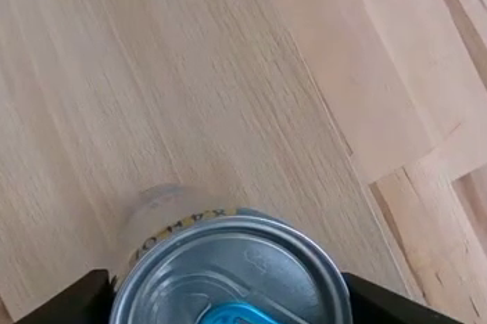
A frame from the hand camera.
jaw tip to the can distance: 0.018 m
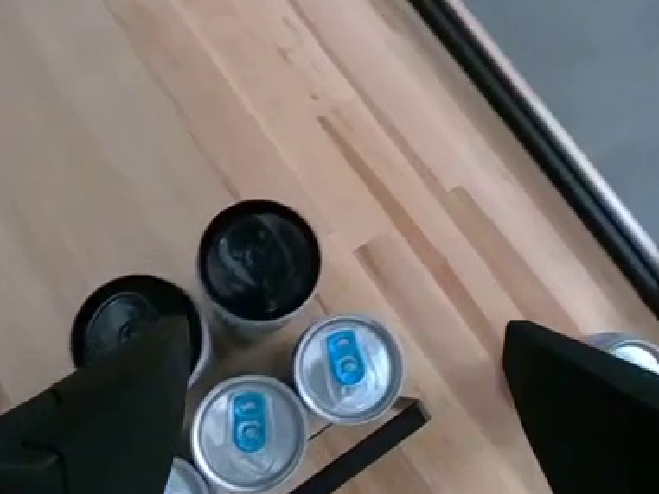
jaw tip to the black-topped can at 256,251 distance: 0.144 m
